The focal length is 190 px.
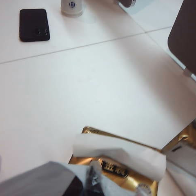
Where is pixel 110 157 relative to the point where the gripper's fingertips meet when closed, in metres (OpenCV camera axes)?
(0.023, 0.045, 0.158)

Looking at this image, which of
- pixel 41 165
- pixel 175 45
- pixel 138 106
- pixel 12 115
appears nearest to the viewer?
pixel 41 165

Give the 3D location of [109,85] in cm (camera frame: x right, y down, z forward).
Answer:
(2.7, -3.1, 44.5)

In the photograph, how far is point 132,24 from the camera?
2.019 feet

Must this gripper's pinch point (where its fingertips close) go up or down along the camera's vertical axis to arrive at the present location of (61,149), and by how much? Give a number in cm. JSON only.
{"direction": "down", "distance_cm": 5.7}

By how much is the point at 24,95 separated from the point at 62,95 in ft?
0.258

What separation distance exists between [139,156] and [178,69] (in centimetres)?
34.2

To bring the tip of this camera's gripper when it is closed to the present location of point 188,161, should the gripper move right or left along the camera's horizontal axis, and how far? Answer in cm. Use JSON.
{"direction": "right", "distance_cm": 14.9}

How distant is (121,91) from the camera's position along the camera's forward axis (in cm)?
43.6

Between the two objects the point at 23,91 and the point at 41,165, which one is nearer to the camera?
the point at 41,165

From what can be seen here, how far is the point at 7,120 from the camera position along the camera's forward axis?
37.0cm

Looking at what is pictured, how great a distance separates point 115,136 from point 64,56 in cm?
28.5

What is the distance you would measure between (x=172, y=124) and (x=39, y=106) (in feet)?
0.928

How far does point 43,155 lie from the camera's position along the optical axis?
0.333m

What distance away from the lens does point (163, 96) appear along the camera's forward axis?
17.09 inches

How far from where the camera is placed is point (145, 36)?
58.0cm

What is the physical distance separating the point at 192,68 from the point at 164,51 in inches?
4.65

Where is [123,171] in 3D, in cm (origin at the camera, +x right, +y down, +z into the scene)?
(3.6, 10.3, 25.9)

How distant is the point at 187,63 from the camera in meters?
0.458

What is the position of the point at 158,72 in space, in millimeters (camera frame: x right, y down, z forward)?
(159, -69, 485)

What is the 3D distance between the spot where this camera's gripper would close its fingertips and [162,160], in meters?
0.181

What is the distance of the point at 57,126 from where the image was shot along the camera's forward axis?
369 mm

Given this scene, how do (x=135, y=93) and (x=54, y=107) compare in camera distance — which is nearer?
(x=54, y=107)

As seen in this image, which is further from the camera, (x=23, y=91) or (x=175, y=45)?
(x=175, y=45)

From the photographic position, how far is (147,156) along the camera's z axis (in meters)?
0.243

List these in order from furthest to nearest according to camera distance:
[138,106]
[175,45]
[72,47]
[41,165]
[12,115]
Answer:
[72,47], [175,45], [138,106], [12,115], [41,165]

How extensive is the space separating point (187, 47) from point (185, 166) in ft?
0.927
